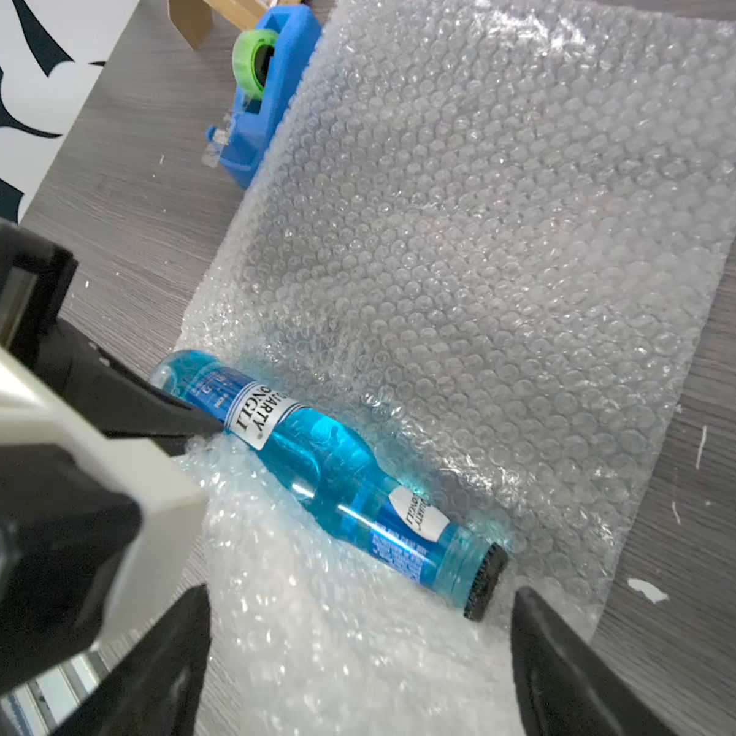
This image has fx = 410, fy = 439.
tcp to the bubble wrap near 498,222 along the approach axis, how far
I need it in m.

roughly 0.174 m

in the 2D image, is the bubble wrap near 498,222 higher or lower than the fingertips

higher

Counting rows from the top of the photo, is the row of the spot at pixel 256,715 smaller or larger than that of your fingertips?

larger

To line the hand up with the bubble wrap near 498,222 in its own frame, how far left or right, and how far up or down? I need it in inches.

right by 2.7 in and up by 2.1 in

